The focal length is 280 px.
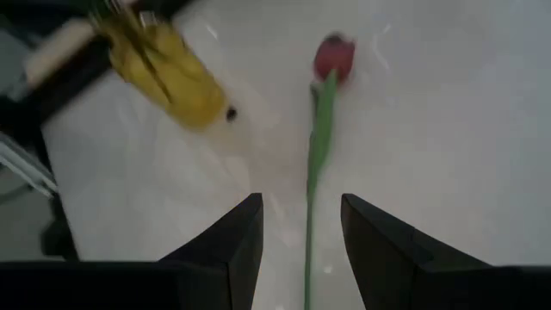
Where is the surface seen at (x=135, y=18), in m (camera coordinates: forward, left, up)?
(0.217, 0.111, 0.108)

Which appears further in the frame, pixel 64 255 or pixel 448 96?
pixel 64 255

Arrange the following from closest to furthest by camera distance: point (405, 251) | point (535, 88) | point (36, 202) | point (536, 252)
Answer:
point (405, 251) → point (536, 252) → point (535, 88) → point (36, 202)

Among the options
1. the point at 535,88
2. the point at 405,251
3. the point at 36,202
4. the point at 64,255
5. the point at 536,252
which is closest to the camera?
the point at 405,251

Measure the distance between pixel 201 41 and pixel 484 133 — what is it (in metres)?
0.320

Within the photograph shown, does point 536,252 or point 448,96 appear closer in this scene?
point 536,252

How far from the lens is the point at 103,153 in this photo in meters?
0.337

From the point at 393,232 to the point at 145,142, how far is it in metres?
0.312

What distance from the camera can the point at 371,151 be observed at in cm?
24.0

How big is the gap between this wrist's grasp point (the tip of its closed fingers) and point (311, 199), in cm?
12.9

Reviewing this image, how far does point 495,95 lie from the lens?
0.225 metres

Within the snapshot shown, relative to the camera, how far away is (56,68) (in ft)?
1.369

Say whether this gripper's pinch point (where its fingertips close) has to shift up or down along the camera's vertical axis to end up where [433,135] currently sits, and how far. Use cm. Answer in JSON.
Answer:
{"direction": "up", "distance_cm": 3.6}

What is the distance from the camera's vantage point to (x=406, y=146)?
0.232 metres

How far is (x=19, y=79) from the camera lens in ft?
1.428

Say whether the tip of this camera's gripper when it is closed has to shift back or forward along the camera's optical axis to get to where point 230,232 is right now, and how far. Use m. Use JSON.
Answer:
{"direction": "back", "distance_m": 0.038}

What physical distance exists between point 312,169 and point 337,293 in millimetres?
98

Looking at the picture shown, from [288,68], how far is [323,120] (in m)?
0.085

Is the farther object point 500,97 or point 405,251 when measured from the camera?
point 500,97

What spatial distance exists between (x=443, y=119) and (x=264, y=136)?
15.8 centimetres

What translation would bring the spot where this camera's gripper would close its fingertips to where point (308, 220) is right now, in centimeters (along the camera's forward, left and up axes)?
(12.5, -1.5, -3.5)

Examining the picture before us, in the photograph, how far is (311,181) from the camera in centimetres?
23.9

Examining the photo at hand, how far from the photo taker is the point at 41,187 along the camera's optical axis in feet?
1.120

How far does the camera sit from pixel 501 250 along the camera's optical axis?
0.189 metres

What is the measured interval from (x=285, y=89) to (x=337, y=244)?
0.159 m

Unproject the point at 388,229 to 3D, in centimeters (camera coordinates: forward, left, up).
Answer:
(7.5, -3.0, -1.9)

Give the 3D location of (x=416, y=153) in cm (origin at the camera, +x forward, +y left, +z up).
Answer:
(22.8, -11.3, 0.3)
